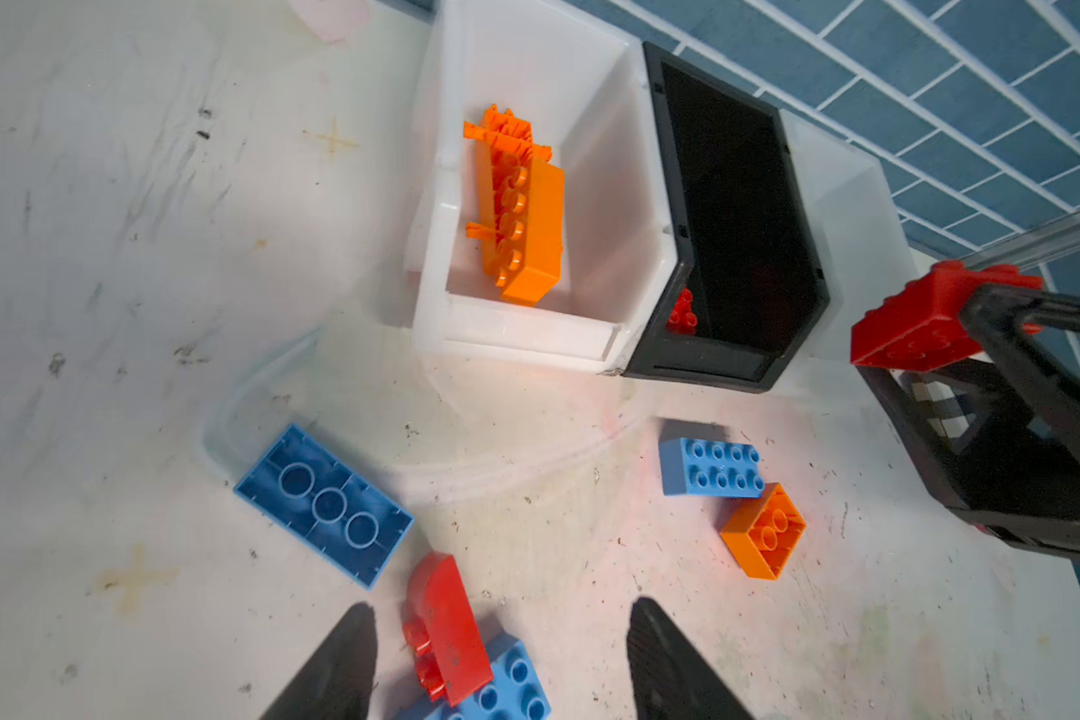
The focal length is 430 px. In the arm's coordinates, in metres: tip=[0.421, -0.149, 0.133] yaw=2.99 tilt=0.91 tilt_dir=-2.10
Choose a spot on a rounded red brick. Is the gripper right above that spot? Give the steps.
Rounded red brick: pixel (442, 621)
Going straight down, the gripper lands at: (390, 570)
Offset right in the picture ≈ 0.017 m
Offset up in the picture ≈ -0.016 m
Picture right, in the arm's axes = (cos(yaw), sin(yaw)) = (cos(2.99), sin(2.99)) = (-0.989, 0.151)
Picture up, in the arm's axes = (-sin(yaw), cos(yaw)) = (-0.151, -0.989)
Move = offset right * picture right + offset up * picture up = 0.017 * (-0.989, 0.151) + (-0.016) * (-0.151, -0.989) = (-0.014, 0.018) m
New position = tip + move = (0.421, -0.149) + (-0.014, 0.018) = (0.407, -0.131) m
Distance to move = sqrt((-0.014)^2 + 0.018^2) = 0.023 m
Lined up (within 0.02 m)? 0.023 >= 0.02, so no
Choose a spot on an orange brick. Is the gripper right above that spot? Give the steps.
Orange brick: pixel (765, 533)
Going straight down, the gripper lands at: (390, 570)
Offset right in the picture ≈ 0.227 m
Offset up in the picture ≈ 0.013 m
Picture right, in the arm's axes = (cos(yaw), sin(yaw)) = (cos(2.99), sin(2.99)) = (-0.989, 0.151)
Picture up, in the arm's axes = (-sin(yaw), cos(yaw)) = (-0.151, -0.989)
Move = offset right * picture right + offset up * picture up = 0.227 * (-0.989, 0.151) + 0.013 * (-0.151, -0.989) = (-0.226, 0.021) m
New position = tip + move = (0.421, -0.149) + (-0.226, 0.021) = (0.195, -0.128) m
Distance to move = sqrt((-0.226)^2 + 0.021^2) = 0.227 m
Lined up (within 0.02 m)? 0.227 >= 0.02, so no
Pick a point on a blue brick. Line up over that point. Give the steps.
Blue brick: pixel (710, 467)
Going straight down, the gripper lands at: (390, 570)
Offset right in the picture ≈ 0.186 m
Offset up in the picture ≈ 0.050 m
Picture right, in the arm's axes = (cos(yaw), sin(yaw)) = (cos(2.99), sin(2.99)) = (-0.989, 0.151)
Picture up, in the arm's axes = (-sin(yaw), cos(yaw)) = (-0.151, -0.989)
Move = offset right * picture right + offset up * picture up = 0.186 * (-0.989, 0.151) + 0.050 * (-0.151, -0.989) = (-0.192, -0.021) m
New position = tip + move = (0.421, -0.149) + (-0.192, -0.021) = (0.229, -0.170) m
Distance to move = sqrt((-0.192)^2 + (-0.021)^2) = 0.193 m
Lined up before the move (within 0.02 m)? 0.193 >= 0.02, so no
